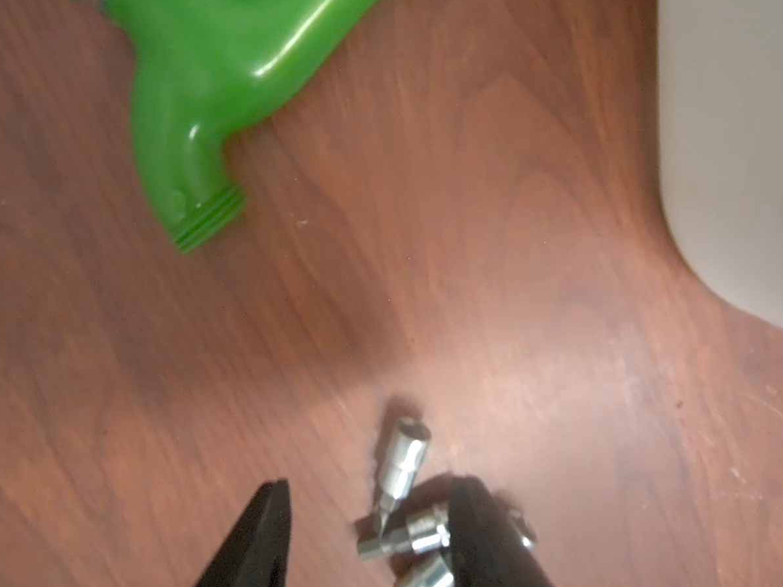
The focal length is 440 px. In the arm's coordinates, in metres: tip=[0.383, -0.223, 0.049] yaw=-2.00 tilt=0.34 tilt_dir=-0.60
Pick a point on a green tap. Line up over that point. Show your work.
Green tap: pixel (232, 27)
Going straight down, the gripper lands at: (367, 408)
Offset right in the picture ≈ -0.029 m
Offset up in the picture ≈ 0.092 m
Picture right, in the arm's axes = (cos(yaw), sin(yaw)) = (cos(-2.00), sin(-2.00)) = (-0.416, -0.909)
Picture up, in the arm's axes = (-sin(yaw), cos(yaw)) = (0.909, -0.416)
Move = offset right · picture right + offset up · picture up = -0.029 · (-0.416, -0.909) + 0.092 · (0.909, -0.416) = (0.096, -0.012) m
Target = tip + move = (0.383, -0.223) + (0.096, -0.012) = (0.479, -0.235) m
Distance to move = √(0.096² + (-0.012)²) = 0.097 m
Lined up before moving (within 0.02 m)? 0.097 ≥ 0.02, so no
